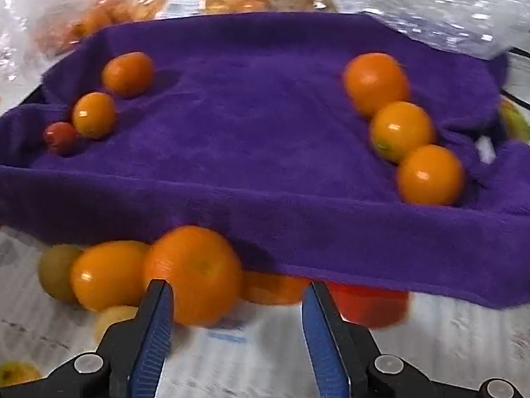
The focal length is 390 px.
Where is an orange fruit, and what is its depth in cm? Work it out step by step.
Position in the image: (199, 265)
Edge pixels: (160, 239), (229, 309)
Span in the image = √((229 - 160)² + (309 - 239)²) = 98 px
True span ≈ 3.9 cm
Distance = focal length · true span / span in the image = 390 · 3.9 / 98 = 15.5 cm
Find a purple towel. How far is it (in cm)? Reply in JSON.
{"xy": [244, 141], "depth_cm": 23.1}
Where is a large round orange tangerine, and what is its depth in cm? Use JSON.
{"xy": [432, 174], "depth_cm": 15.7}
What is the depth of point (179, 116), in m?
0.261
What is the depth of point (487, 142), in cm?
17.9
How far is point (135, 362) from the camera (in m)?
0.078
